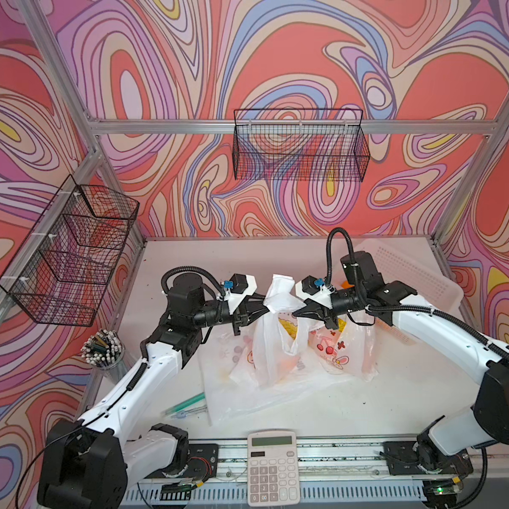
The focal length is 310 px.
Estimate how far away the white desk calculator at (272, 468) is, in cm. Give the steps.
Endpoints: (247, 468), (298, 468)
Actual size ≈ 11.9 cm
Size in the image = 298 − 247 = 51 px
Depth = focal length × actual size / size in the image = 310 × 11.9 / 51 = 72.3 cm
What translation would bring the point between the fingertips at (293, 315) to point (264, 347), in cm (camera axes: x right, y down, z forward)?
-7.0, 7.9, -0.1
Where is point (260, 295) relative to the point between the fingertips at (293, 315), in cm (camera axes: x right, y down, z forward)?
-7.7, -5.4, -6.4
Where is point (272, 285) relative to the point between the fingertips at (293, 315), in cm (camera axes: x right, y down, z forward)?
-5.0, -7.7, -8.4
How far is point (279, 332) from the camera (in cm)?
75.2
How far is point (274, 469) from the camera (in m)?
0.722
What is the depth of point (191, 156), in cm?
100.8
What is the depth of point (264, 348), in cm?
76.0
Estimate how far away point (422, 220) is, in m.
1.218
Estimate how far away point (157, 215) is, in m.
1.182
